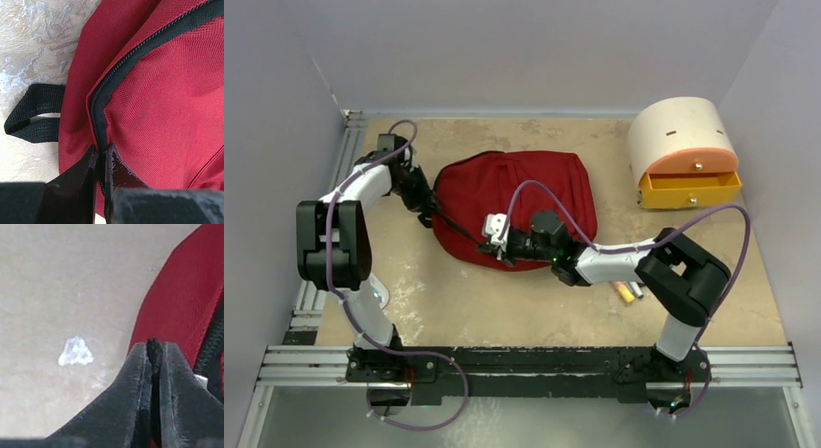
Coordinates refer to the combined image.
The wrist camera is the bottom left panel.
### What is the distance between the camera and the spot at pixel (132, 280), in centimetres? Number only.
27.8

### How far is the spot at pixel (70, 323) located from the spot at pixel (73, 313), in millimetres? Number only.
5

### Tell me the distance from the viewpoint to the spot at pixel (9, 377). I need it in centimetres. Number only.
25.3

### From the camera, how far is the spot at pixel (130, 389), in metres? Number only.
0.104

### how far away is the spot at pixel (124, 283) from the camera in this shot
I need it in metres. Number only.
0.277

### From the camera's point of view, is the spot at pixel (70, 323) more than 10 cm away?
Yes

